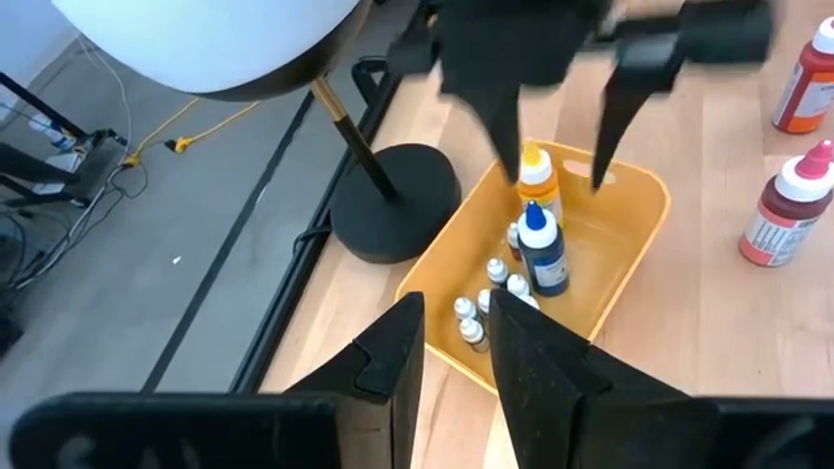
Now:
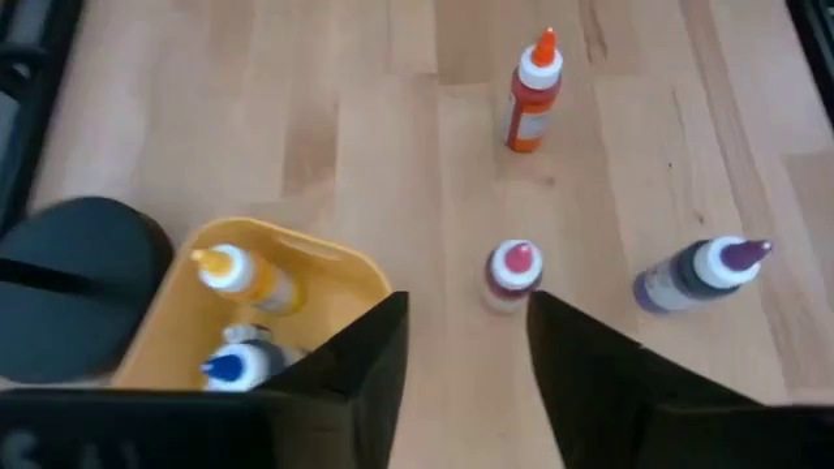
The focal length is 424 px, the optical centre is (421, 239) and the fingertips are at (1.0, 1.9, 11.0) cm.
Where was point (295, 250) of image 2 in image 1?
[573, 176]
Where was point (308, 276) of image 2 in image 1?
[571, 211]
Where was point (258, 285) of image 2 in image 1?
[552, 184]
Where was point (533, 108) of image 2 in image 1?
[824, 76]
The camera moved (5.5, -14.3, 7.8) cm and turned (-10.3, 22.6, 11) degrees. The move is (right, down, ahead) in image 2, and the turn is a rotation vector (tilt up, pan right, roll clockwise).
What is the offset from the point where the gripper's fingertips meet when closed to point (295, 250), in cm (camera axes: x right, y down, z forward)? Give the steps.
Same point in image 1: (573, 176)
Lens distortion: small
Corrected for the turn = (573, 176) rotated by (10.3, -22.6, -11) degrees = (381, 88)
Parallax in y = 88 - 250 = -162 px
Pixels from centre = 88 - 239 = -151 px
Depth = (focal length * move down - pixels from centre * move ahead) / parallax = (424 * (-14.3) - (-151) * 7.8) / (-162) = (-6063.2 - (-1177.8)) / (-162) = -4885.4 / (-162) = 30.2 cm
Right of the camera = (x - centre x) * depth / focal length = (295 - 421) * 30.2 / 424 = -9.0 cm
Down from the camera = (y - centre y) * depth / focal length = (250 - 239) * 30.2 / 424 = 0.8 cm
Offset = (right, down, depth) - fingertips = (-9.0, 0.8, 30.2) - (1.0, 1.9, 11.0) = (-10.0, -1.1, 19.2) cm
Between the fingers? no
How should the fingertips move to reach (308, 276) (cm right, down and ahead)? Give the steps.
Same point in image 1: (571, 211)
Lens distortion: small
Corrected for the turn = (571, 211) rotated by (10.3, -22.6, -11) degrees = (385, 124)
Parallax in y = 124 - 276 = -152 px
Pixels from centre = 124 - 239 = -115 px
Depth = (focal length * move down - pixels from centre * move ahead) / parallax = (424 * (-14.3) - (-115) * 7.8) / (-152) = (-6063.2 - (-897)) / (-152) = -5166.2 / (-152) = 34.0 cm
Right of the camera = (x - centre x) * depth / focal length = (308 - 421) * 34.0 / 424 = -9.1 cm
Down from the camera = (y - centre y) * depth / focal length = (276 - 239) * 34.0 / 424 = 3.0 cm
Offset = (right, down, depth) - fingertips = (-9.1, 3.0, 34.0) - (1.0, 1.9, 11.0) = (-10.1, 1.1, 23.0) cm
Between the fingers? no
